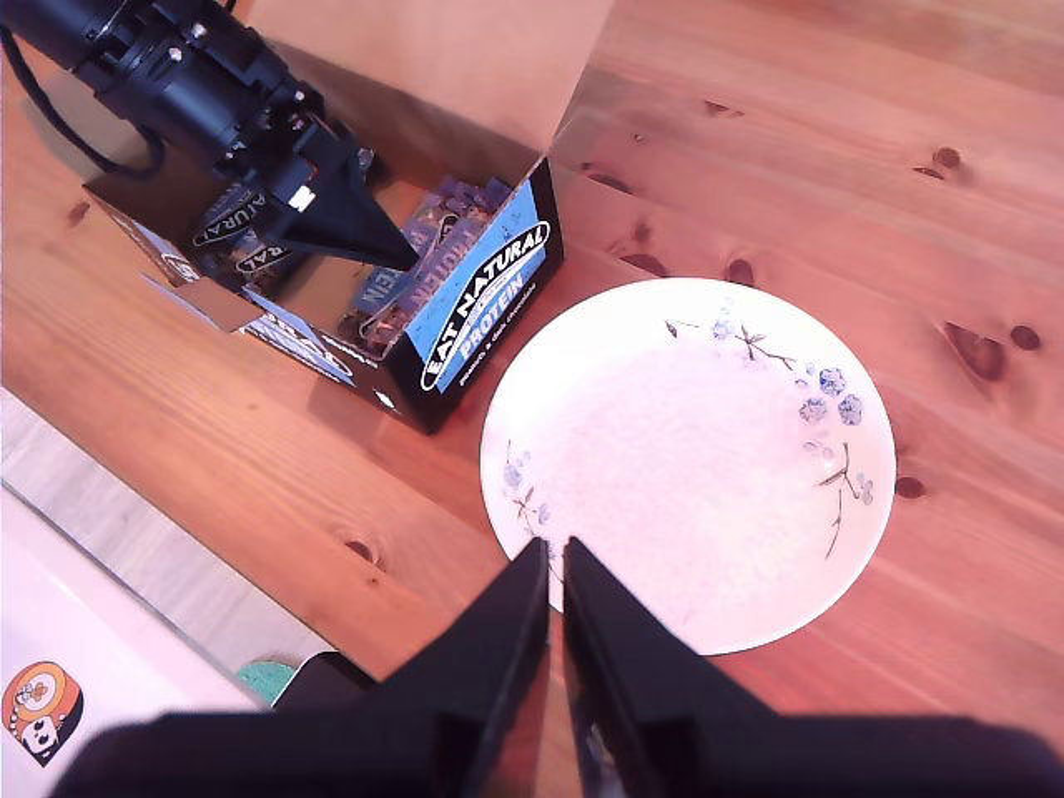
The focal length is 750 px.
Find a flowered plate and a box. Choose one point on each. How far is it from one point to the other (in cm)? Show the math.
Flowered plate: pixel (689, 424), depth: about 39.3 cm
Box: pixel (423, 140), depth: about 46.2 cm
Gap in the image plane: about 22.8 cm
Depth gap = 46.2 - 39.3 = 6.9 cm
Straight-line distance = sqrt(gap in the image plane^2 + depth gap^2) = sqrt(22.8^2 + 6.9^2) = 23.8 cm
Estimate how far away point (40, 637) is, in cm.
37.9
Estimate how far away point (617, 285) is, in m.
0.451
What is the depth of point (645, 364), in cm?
41.0
